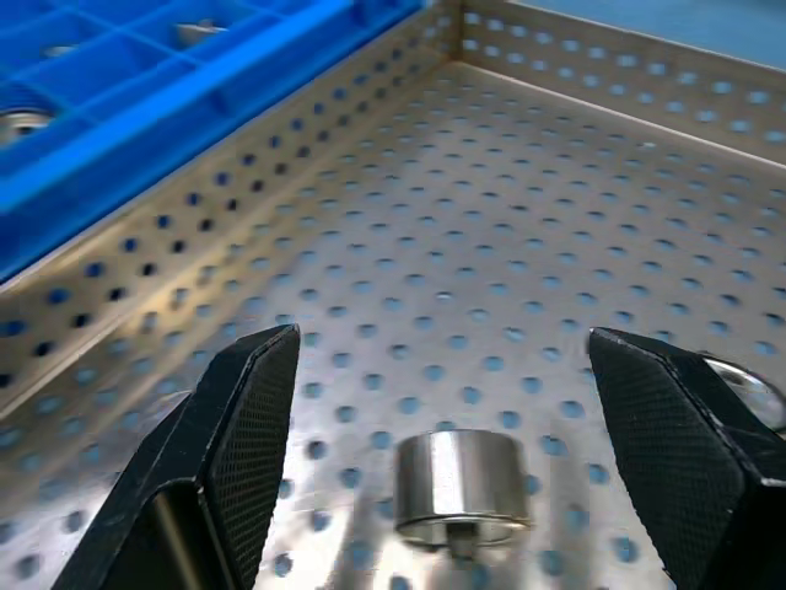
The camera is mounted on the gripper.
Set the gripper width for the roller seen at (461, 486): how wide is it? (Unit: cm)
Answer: 3.6 cm.
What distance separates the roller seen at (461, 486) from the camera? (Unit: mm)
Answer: 124 mm.
